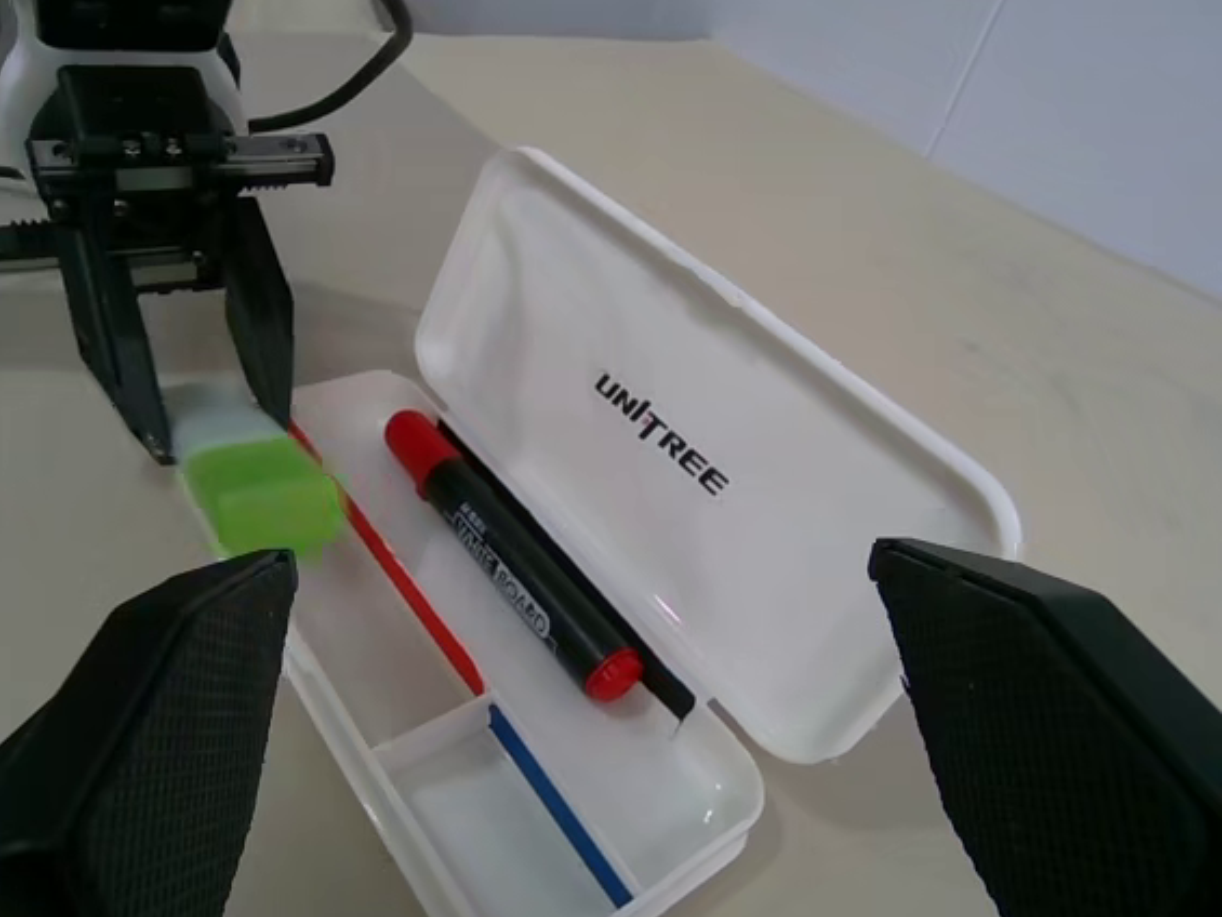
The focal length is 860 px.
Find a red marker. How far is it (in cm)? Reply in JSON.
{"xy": [509, 563], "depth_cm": 26.1}
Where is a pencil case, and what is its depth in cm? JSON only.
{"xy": [706, 812], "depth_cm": 22.6}
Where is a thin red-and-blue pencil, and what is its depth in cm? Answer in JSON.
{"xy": [414, 595], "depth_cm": 25.4}
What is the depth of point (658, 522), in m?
0.255
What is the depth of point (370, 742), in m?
0.229
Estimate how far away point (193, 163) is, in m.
0.231
